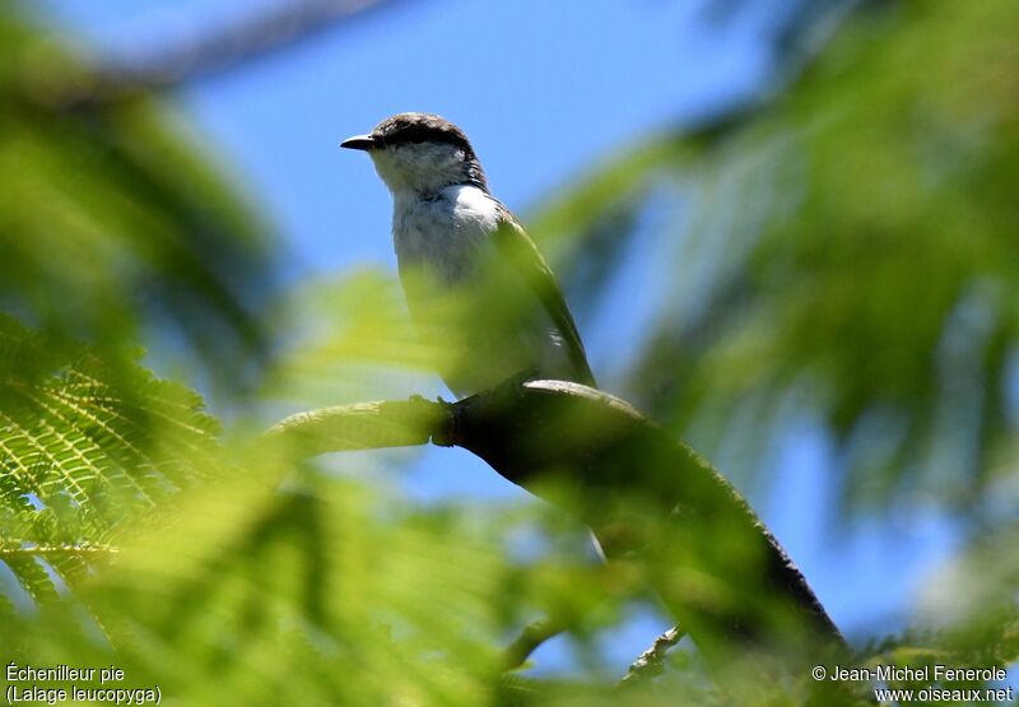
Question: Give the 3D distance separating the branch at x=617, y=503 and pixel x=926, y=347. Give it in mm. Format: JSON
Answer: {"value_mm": 96}

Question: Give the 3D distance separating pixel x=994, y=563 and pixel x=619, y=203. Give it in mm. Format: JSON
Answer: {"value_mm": 127}

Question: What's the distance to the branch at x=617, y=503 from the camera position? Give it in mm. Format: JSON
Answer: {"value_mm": 499}

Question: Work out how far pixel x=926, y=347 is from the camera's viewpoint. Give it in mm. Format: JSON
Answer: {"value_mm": 448}

